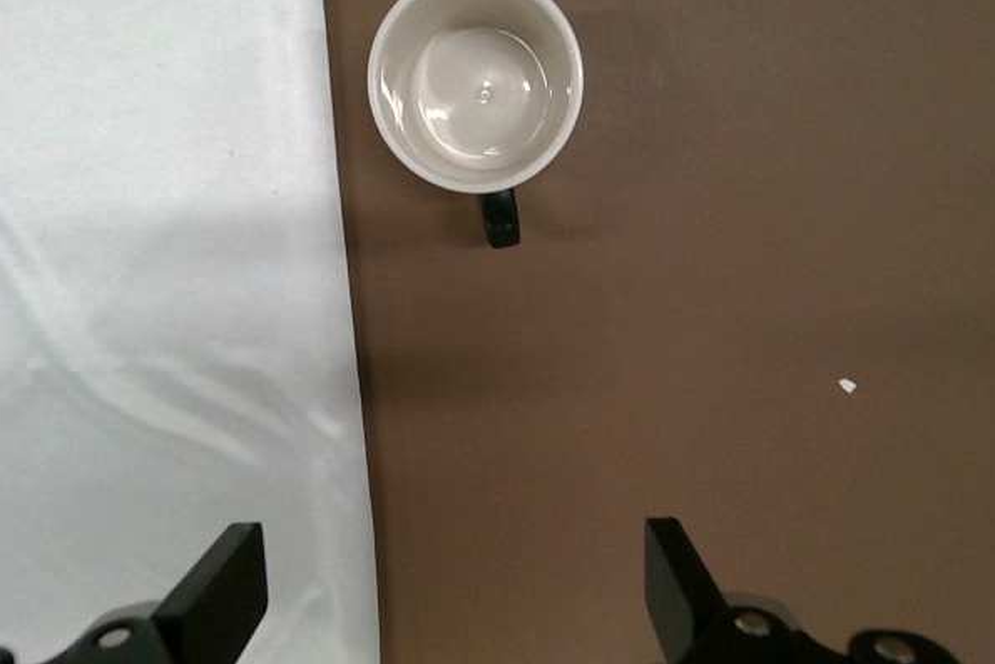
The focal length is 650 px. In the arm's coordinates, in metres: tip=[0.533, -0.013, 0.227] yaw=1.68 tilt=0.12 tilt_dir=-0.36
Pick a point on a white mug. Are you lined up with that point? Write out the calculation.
White mug: pixel (475, 81)
Spot straight below the gripper: (497, 307)
Error right in the picture: about -0.010 m
Error up in the picture: about 0.132 m
Picture right, in the arm's axes = (cos(yaw), sin(yaw)) = (cos(1.68), sin(1.68)) = (-0.109, 0.994)
Picture up, in the arm's axes = (-sin(yaw), cos(yaw)) = (-0.994, -0.109)
Move = error right * picture right + error up * picture up = -0.010 * (-0.109, 0.994) + 0.132 * (-0.994, -0.109) = (-0.130, -0.024) m
Goal = tip + move = (0.533, -0.013) + (-0.130, -0.024) = (0.403, -0.037) m
Length of the move = sqrt((-0.130)^2 + (-0.024)^2) = 0.132 m
Lined up (within 0.02 m)? 0.132 >= 0.02, so no
